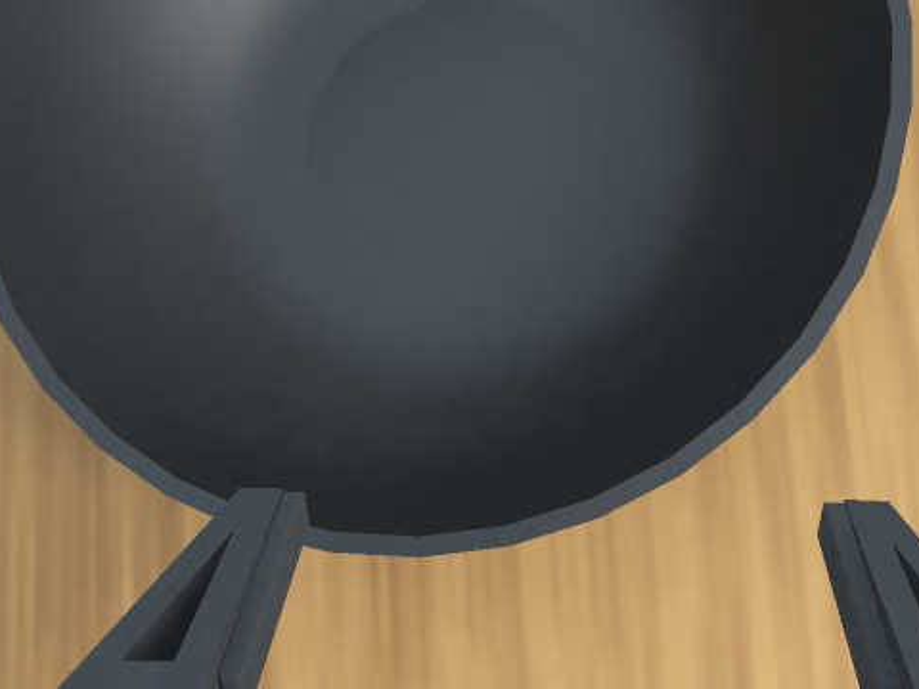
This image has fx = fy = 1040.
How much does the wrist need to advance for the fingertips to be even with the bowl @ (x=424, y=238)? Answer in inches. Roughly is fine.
Around 4 in.

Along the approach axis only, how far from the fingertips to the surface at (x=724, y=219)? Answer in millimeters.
Around 87 mm.

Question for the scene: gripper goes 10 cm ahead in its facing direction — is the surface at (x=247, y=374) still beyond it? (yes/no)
No.

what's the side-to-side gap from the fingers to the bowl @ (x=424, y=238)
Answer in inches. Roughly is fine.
Left: 1 in.

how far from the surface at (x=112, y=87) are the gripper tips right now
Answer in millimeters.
Around 134 mm.

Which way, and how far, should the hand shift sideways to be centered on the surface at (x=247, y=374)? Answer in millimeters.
Left: 57 mm.

